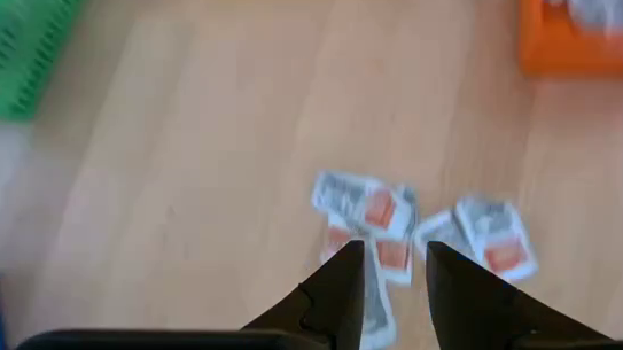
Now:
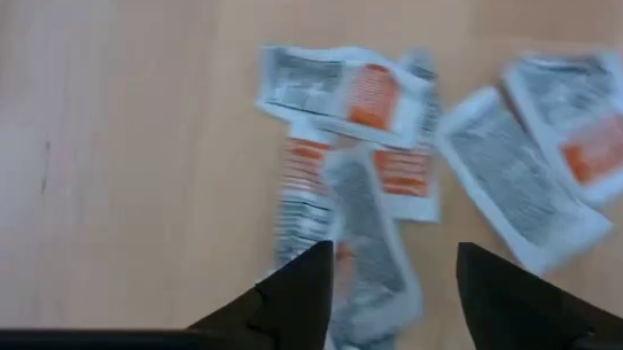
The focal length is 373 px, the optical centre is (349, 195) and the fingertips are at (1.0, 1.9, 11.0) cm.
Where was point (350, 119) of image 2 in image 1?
[365, 220]
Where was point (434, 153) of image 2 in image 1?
[412, 245]
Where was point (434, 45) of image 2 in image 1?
[417, 184]
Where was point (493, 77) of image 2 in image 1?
[449, 206]
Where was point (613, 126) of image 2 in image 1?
[513, 243]
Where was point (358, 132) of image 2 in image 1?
[369, 228]
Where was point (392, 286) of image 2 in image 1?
[381, 321]
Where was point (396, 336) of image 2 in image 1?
out of view
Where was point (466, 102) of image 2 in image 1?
[432, 219]
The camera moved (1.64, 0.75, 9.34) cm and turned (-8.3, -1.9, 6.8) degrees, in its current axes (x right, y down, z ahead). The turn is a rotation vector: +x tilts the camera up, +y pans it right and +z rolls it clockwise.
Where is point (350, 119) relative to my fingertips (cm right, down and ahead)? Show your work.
In image 1: (365, 220)
Lens distortion: small
Corrected for the turn = (365, 220) rotated by (8.3, 1.9, -6.8) degrees = (377, 163)
Shift in y = 163 - 119 = 44 px
Pixels from centre = 163 - 195 = -32 px
Depth = (focal length * move down - pixels from centre * move ahead) / shift = (373 * 0.75 - (-32) * 9.34) / 44 = (279.75 - (-298.88)) / 44 = 578.63 / 44 = 13.2 cm
Right of the camera = (x - centre x) * depth / focal length = (350 - 349) * 13.2 / 373 = 0.0 cm
Down from the camera = (y - centre y) * depth / focal length = (119 - 195) * 13.2 / 373 = -2.7 cm
From the fingertips = (right, down, depth) - fingertips = (0.0, -2.7, 13.2) - (1.0, 1.9, 11.0) = (-1.0, -4.6, 2.2) cm
Would closing now pinch that exact spot? no
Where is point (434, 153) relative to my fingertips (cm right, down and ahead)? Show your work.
In image 1: (412, 245)
Lens distortion: small
Corrected for the turn = (412, 245) rotated by (8.3, 1.9, -6.8) degrees = (427, 182)
Shift in y = 182 - 153 = 29 px
Pixels from centre = 182 - 195 = -13 px
Depth = (focal length * move down - pixels from centre * move ahead) / shift = (373 * 0.75 - (-13) * 9.34) / 29 = (279.75 - (-121.42)) / 29 = 401.17 / 29 = 13.8 cm
Right of the camera = (x - centre x) * depth / focal length = (434 - 349) * 13.8 / 373 = 3.1 cm
Down from the camera = (y - centre y) * depth / focal length = (153 - 195) * 13.8 / 373 = -1.6 cm
From the fingertips = (right, down, depth) - fingertips = (3.1, -1.6, 13.8) - (1.0, 1.9, 11.0) = (2.1, -3.5, 2.8) cm
Would closing now pinch that exact spot? no
